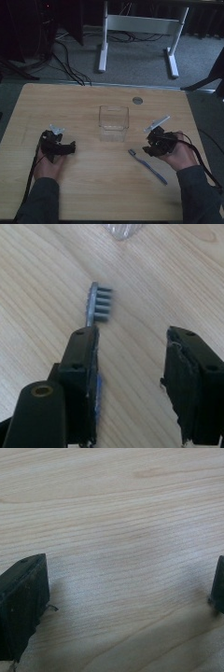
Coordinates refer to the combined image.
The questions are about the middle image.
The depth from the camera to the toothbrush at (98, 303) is twenty centimetres.
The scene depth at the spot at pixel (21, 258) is twenty centimetres.
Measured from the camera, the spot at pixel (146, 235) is twenty-two centimetres away.
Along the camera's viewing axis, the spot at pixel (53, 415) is six centimetres out.
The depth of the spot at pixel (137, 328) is twenty-one centimetres.
